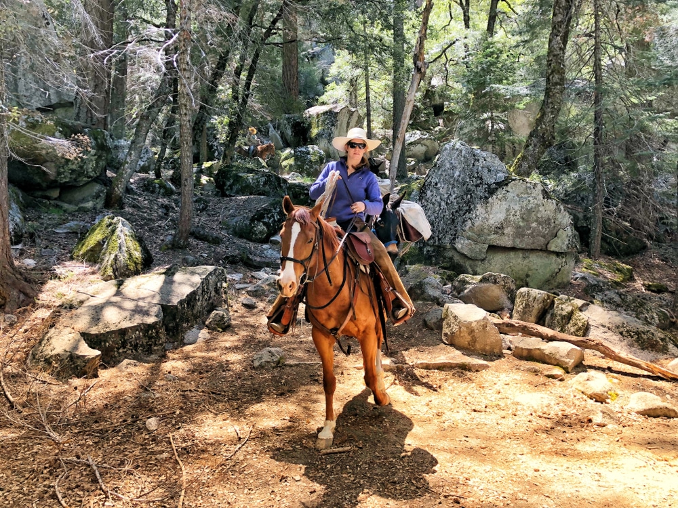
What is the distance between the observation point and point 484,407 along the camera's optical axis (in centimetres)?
577

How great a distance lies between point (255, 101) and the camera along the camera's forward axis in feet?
55.0

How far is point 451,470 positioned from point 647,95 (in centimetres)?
1350

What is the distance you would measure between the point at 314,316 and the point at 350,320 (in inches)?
16.5

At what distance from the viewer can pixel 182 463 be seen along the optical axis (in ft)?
14.0

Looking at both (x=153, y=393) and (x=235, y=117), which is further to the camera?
(x=235, y=117)

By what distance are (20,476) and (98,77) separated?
51.6ft

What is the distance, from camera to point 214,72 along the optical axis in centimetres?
1520

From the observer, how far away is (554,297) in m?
8.82

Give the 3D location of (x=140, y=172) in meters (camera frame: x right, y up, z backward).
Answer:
(-8.02, 3.29, -18.25)

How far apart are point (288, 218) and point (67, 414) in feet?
11.1

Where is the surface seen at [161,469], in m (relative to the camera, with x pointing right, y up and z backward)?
(-1.65, -1.99, -4.19)

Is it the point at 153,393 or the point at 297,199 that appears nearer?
the point at 153,393

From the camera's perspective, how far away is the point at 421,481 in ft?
13.4

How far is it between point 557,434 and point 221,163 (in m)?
17.2

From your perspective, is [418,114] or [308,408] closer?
[308,408]

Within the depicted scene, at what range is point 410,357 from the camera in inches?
289

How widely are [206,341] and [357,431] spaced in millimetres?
3631

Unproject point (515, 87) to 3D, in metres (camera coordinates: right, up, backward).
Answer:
(5.60, 5.30, -14.37)

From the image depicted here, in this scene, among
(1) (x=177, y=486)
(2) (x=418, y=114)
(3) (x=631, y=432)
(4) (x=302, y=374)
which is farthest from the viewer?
(2) (x=418, y=114)

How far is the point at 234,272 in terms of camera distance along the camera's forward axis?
36.2 feet

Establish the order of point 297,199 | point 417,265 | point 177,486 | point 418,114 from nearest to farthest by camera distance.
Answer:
1. point 177,486
2. point 417,265
3. point 297,199
4. point 418,114

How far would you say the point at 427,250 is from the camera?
11938 millimetres
